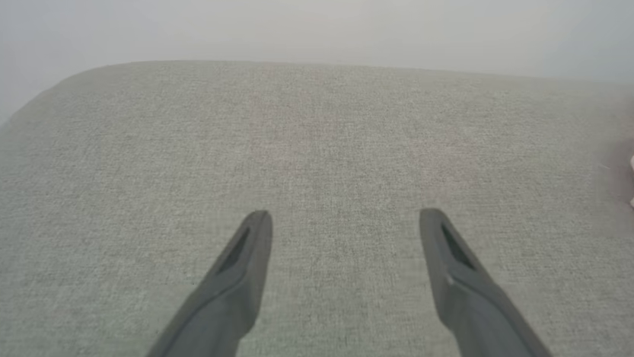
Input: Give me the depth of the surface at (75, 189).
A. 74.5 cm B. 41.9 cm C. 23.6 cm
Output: C.
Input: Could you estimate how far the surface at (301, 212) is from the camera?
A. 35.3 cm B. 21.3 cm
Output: B.
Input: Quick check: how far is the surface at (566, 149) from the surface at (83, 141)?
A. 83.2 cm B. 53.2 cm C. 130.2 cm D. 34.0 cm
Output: D.
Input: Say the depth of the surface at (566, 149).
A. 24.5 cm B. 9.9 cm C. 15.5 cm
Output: A.
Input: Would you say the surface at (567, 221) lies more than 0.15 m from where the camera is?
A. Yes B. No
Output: A.
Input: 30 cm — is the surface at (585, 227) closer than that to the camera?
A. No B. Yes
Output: B.
